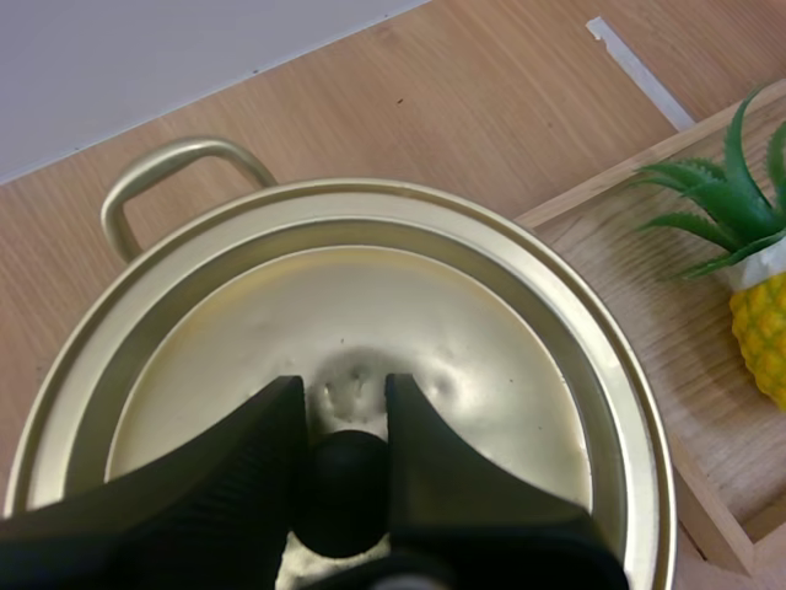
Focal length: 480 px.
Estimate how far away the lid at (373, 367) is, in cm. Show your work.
Physical size ≈ 16.8 cm
Edges: (75, 332), (652, 401)
Apparent size = sqrt((652 - 75)^2 + (401 - 332)^2) = 581 px
Distance from the camera = focal length * physical size / apparent size = 480 * 16.8 / 581 = 13.9 cm
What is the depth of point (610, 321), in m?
0.14
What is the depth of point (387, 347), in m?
0.14
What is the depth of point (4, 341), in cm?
21.2
